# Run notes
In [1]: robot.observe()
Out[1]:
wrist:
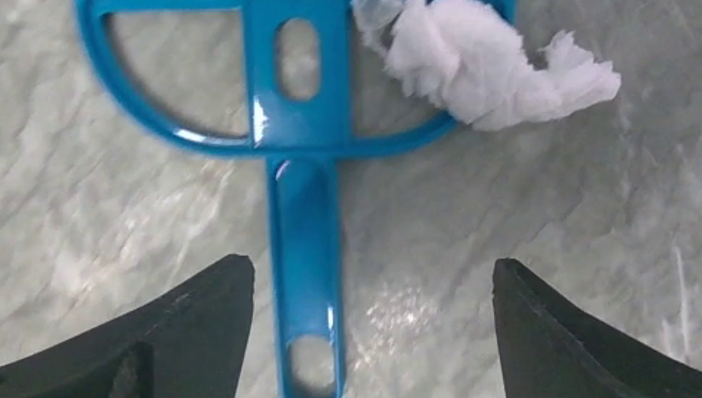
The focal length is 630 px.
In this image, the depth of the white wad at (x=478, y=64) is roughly 0.139 metres.
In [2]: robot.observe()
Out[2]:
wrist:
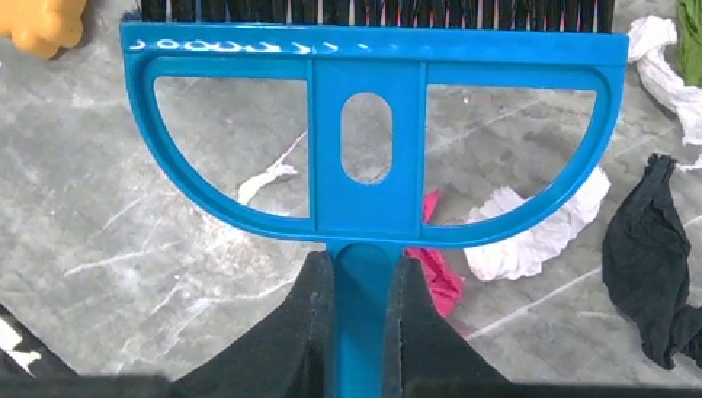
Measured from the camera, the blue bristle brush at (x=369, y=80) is 0.135 metres away.
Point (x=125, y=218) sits 0.285 metres from the camera.
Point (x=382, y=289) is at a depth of 0.148 metres.
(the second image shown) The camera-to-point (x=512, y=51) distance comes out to 0.126 metres.
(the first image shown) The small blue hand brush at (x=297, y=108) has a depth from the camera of 0.162 metres.
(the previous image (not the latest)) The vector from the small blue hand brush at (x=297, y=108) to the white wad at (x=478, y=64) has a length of 0.049 metres.
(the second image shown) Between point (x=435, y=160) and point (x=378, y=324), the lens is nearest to point (x=378, y=324).
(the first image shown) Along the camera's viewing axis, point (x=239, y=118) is 0.169 metres out.
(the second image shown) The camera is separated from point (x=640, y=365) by 0.258 metres.
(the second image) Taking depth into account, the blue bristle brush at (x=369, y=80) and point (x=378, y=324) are 0.058 metres apart.
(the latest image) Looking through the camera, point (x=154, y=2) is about 0.138 metres away.
